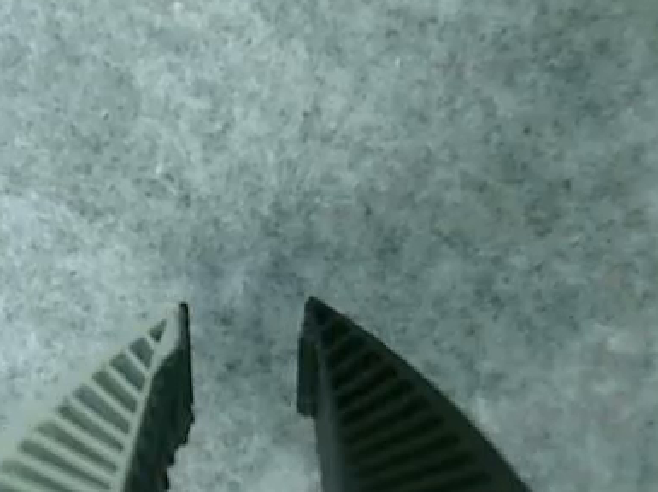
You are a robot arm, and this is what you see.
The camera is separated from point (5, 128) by 12.0 centimeters.
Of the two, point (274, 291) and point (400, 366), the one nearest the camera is point (400, 366).
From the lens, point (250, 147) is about 12.6 centimeters away.
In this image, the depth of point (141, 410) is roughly 10.0 centimeters.
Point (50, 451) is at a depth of 9.1 centimeters.
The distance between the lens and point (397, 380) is 10.9 centimeters.
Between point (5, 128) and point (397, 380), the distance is 7.2 centimeters.
